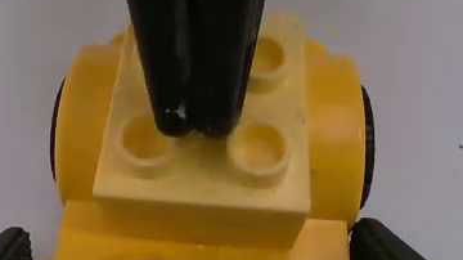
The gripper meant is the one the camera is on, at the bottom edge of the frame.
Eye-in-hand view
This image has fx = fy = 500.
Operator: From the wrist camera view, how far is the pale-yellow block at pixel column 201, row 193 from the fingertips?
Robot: around 2.8 centimeters
